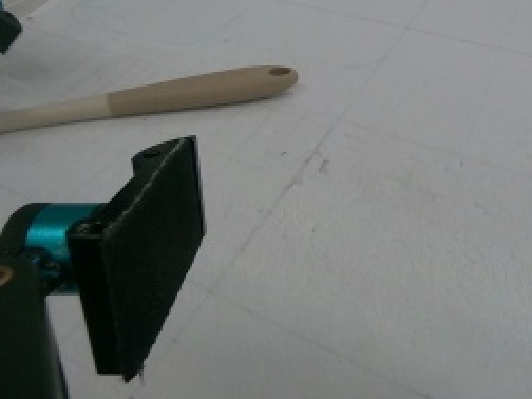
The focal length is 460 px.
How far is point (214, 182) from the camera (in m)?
0.242
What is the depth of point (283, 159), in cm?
25.4
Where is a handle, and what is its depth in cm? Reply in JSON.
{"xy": [239, 85], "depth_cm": 28.2}
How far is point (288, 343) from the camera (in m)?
0.179
